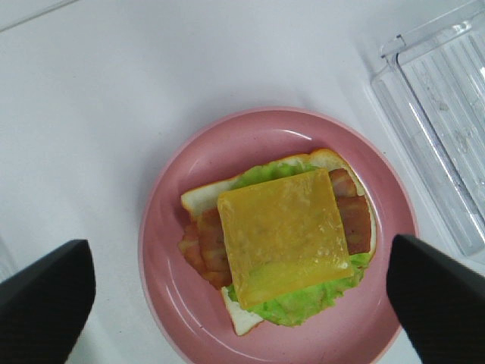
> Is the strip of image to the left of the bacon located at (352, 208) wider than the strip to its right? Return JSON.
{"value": "yes"}
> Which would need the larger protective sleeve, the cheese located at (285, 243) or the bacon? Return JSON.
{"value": "the cheese"}
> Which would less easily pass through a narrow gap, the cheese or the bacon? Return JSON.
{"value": "the cheese"}
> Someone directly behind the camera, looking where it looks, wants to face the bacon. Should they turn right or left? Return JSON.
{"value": "right"}
